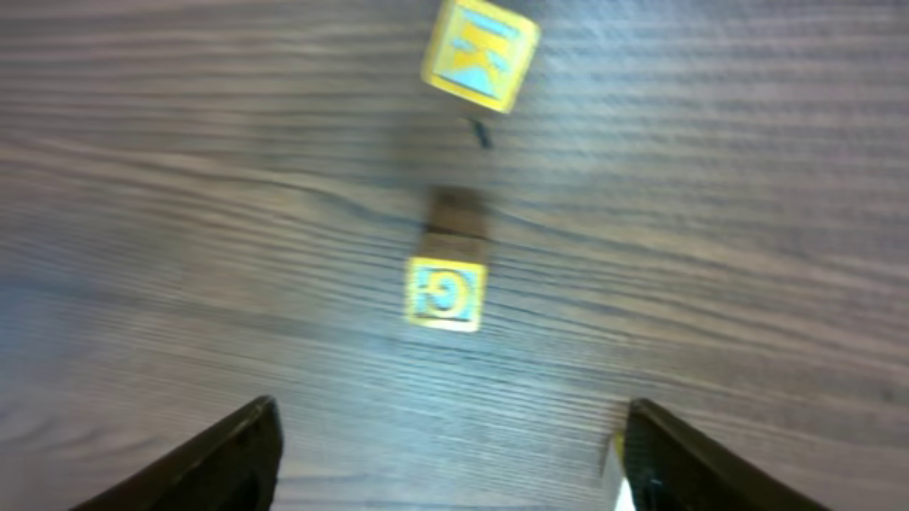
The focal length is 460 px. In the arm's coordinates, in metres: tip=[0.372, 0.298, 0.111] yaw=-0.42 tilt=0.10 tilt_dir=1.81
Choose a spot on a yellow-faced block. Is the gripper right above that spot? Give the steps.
Yellow-faced block: at (446, 267)
Going straight down, the gripper lands at: (465, 266)
Error right in the picture ≈ -0.007 m
Error up in the picture ≈ -0.001 m
Picture right, in the arm's axes = (cos(yaw), sin(yaw)) = (cos(-0.42), sin(-0.42)) = (0.913, -0.408)
Picture up, in the arm's axes = (-sin(yaw), cos(yaw)) = (0.408, 0.913)
Move = error right × picture right + error up × picture up = -0.007 × (0.913, -0.408) + (-0.001) × (0.408, 0.913) = (-0.007, 0.002) m
New position = tip + move = (0.372, 0.298) + (-0.007, 0.002) = (0.365, 0.300) m
Distance to move = √((-0.007)² + 0.002²) = 0.007 m
Lined up (within 0.02 m)? 0.007 < 0.02, so yes
